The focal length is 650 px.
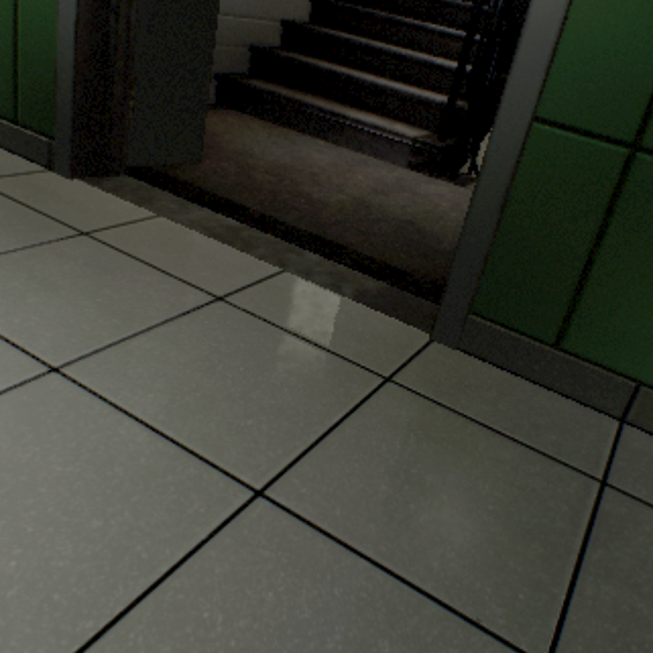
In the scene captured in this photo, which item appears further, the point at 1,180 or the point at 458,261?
the point at 1,180

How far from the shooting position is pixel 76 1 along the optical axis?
1.99 metres

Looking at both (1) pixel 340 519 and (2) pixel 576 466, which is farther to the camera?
(2) pixel 576 466

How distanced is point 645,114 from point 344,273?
0.96 metres

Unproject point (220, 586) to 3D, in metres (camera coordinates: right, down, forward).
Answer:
(-0.15, 0.36, 0.94)

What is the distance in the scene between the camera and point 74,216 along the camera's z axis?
78.3 inches

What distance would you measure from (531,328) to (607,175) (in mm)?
408

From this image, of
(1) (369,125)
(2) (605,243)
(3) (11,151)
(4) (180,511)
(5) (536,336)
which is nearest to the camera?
(4) (180,511)

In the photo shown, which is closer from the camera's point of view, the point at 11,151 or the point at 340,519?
the point at 340,519

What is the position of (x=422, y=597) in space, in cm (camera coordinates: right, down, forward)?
(14, 40, 99)

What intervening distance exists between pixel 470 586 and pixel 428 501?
18cm

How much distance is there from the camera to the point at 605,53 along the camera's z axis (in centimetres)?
133

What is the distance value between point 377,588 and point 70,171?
1835 millimetres

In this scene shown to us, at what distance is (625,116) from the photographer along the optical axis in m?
1.35

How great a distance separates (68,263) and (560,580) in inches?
53.6

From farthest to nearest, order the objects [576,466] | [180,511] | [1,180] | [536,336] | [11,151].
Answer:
[11,151] > [1,180] > [536,336] > [576,466] > [180,511]

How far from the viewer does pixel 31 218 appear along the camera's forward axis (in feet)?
6.28

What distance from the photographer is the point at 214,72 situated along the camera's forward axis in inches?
151

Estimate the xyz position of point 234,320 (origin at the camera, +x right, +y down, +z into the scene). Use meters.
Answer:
(-0.22, -0.02, 1.62)

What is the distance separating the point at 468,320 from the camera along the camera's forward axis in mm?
1666

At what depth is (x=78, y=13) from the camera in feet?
6.61

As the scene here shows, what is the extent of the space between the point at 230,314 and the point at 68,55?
1.12 meters

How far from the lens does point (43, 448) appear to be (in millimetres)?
1110
